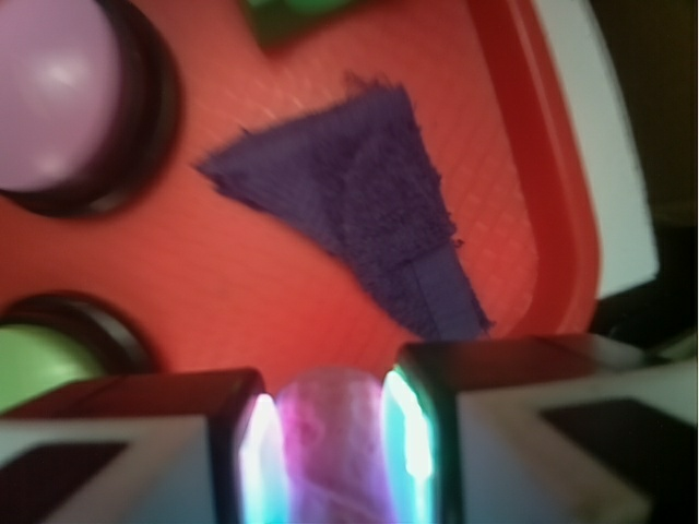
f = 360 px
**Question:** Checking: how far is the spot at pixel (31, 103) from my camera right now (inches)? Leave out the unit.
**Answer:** 4.0

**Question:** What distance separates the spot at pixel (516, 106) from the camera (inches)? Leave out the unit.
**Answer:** 5.2

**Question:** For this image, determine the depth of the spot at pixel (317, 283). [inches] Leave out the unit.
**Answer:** 5.7

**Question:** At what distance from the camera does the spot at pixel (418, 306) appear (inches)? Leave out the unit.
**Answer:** 5.5

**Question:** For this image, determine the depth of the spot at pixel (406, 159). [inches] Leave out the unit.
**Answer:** 5.2

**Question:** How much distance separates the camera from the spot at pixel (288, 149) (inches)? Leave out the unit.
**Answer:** 5.2

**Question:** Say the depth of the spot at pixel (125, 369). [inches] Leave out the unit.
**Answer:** 5.1

